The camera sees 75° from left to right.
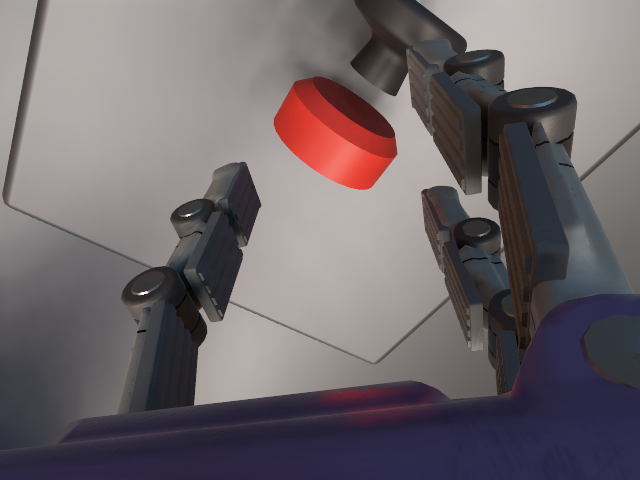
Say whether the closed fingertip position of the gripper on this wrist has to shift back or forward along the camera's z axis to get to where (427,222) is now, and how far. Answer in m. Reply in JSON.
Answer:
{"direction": "forward", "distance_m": 0.020}

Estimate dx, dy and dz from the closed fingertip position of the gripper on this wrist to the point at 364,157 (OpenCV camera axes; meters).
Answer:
(0.014, -0.016, 0.024)

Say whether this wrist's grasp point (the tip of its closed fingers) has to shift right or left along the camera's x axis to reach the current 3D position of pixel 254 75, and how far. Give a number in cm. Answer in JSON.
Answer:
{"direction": "left", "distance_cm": 3.8}

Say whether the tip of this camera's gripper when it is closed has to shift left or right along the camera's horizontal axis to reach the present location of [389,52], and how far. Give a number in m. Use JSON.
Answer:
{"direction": "right", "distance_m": 0.022}

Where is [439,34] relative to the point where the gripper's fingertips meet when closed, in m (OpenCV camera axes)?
(0.037, -0.055, -0.001)

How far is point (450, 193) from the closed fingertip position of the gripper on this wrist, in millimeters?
46

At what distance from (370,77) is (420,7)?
0.03 m

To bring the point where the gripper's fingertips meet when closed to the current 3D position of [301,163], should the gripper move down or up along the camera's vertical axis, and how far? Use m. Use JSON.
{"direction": "up", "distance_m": 0.027}

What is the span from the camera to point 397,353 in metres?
0.36

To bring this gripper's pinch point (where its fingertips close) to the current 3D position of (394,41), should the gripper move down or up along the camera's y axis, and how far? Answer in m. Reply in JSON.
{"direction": "up", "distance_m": 0.055}

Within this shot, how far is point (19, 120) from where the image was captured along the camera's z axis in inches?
9.10

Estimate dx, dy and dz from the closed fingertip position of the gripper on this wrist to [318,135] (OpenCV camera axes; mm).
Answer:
(-5, -24, 19)

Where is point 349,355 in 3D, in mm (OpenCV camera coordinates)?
(26, 102, 367)

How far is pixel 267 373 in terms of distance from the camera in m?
0.39

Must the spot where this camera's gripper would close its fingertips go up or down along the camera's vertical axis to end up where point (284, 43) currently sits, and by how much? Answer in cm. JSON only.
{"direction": "up", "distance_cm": 7.9}

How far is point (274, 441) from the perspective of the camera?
32 millimetres

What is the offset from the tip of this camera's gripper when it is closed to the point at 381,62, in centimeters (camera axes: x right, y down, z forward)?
(2.0, -5.3, 1.7)

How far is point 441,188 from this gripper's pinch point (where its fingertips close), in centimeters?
4.5

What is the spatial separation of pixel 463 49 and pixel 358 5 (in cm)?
4.3
